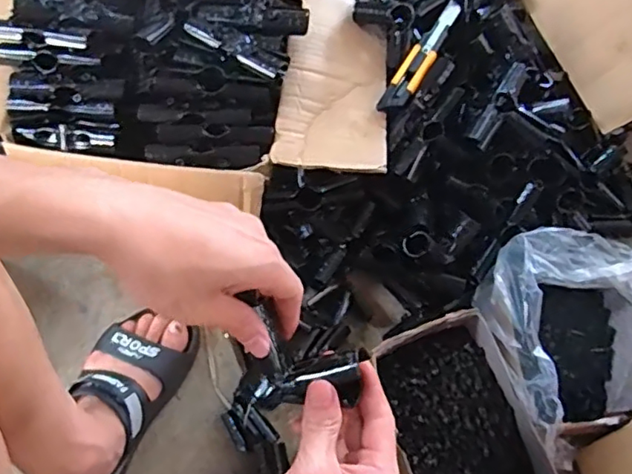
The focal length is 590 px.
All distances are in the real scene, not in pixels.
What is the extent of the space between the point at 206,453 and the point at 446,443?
0.920 ft

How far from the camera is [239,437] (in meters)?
0.67

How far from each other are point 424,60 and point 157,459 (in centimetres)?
59.0

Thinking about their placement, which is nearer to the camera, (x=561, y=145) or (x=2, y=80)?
(x=2, y=80)

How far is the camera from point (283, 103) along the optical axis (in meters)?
0.71

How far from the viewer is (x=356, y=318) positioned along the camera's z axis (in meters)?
0.75

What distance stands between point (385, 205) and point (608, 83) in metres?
0.36

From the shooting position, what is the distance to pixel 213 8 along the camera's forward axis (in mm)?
710

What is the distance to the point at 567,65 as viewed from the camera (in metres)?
0.84

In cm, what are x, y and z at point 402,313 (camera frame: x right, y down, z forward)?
(11.3, 10.0, 76.0)

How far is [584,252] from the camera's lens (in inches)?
27.26

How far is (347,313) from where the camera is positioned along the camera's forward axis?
740mm

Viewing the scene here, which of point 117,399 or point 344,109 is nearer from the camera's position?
point 117,399

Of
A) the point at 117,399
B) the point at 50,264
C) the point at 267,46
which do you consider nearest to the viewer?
the point at 117,399

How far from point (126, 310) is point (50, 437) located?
0.24 meters

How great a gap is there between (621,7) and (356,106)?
0.40 meters

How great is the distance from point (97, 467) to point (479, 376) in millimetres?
433

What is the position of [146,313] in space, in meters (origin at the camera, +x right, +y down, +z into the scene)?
(-0.210, 0.095, 0.718)

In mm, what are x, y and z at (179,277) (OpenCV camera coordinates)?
(-74, 22, 316)

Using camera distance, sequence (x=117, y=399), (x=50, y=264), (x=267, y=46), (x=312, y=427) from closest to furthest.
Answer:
(x=312, y=427)
(x=117, y=399)
(x=267, y=46)
(x=50, y=264)

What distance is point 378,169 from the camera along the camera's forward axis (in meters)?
0.69

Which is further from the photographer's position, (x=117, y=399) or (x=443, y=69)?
(x=443, y=69)

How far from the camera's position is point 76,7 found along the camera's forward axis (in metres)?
0.67
